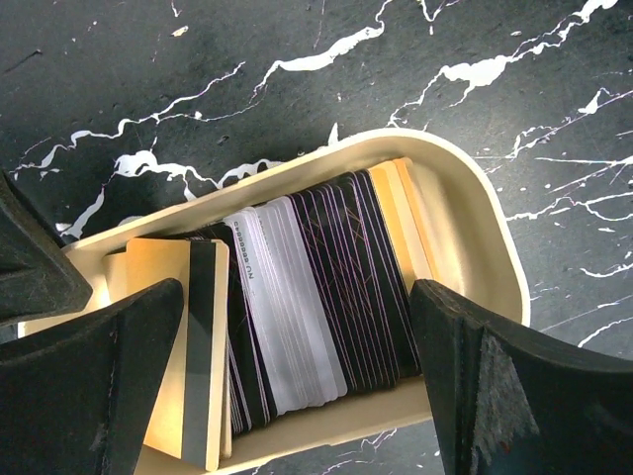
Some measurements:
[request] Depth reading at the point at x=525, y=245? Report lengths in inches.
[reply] Approximately 7.2 inches
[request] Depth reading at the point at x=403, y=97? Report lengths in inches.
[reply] Approximately 6.9 inches
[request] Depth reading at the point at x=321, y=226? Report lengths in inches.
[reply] Approximately 6.3 inches
